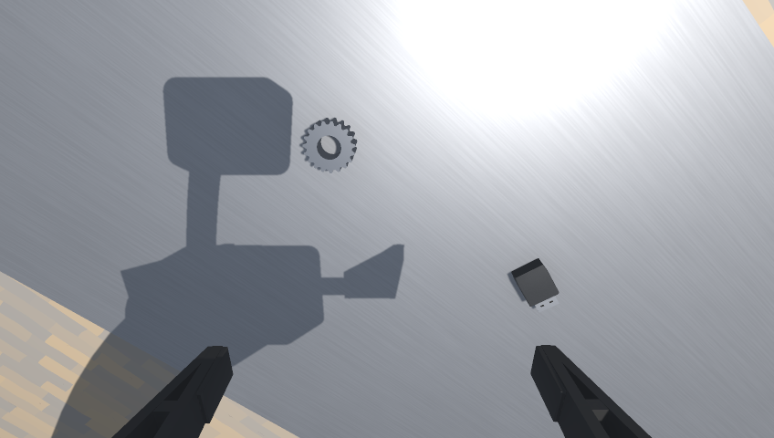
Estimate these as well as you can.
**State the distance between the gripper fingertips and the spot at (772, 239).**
About 27.0 centimeters straight-line.

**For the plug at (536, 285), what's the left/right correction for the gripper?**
Just about 9.7 centimeters right.

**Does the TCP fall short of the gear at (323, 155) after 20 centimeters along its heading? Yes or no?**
No.

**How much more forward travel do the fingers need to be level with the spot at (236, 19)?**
The spot at (236, 19): 12.1 centimeters.

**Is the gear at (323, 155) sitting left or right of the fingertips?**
For the gear at (323, 155), it's left.

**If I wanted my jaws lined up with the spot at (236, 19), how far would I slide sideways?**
Roughly 7.2 centimeters left.

